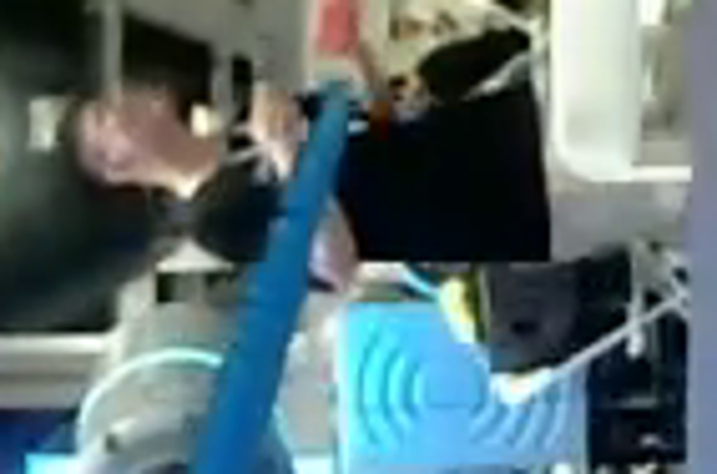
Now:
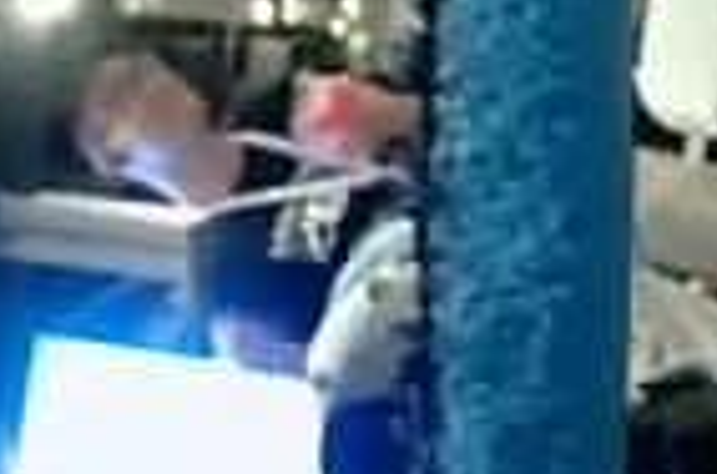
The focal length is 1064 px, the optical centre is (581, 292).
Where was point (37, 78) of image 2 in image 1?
out of view
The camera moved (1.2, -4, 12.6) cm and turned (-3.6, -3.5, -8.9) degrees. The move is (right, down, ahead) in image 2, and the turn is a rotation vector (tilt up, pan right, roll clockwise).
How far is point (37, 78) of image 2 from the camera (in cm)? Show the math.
Match in image 1: out of view, so can't triangulate
Depth by eye ≈ 605.7 cm
